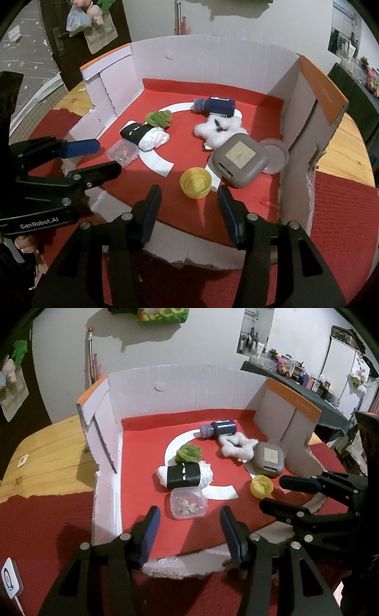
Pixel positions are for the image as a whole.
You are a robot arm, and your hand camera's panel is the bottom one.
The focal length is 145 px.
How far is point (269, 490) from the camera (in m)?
0.164
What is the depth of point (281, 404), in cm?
19.7
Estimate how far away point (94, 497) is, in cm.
10.1
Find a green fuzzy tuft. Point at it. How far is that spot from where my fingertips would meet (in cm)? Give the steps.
Where the fingertips would meet: at (189, 510), depth ≈ 13.1 cm
Green fuzzy tuft: at (188, 454), depth ≈ 17.3 cm
Ahead = object depth − fingertip depth = 17.3 − 13.1 = 4.2 cm
Right of the fingertips ≈ -0.2 cm
Down from the fingertips ≈ -5.7 cm
Straight-line distance = √(ahead² + right² + down²) = √(4.2² + (-0.2)² + (-5.7)²) = 7.1 cm
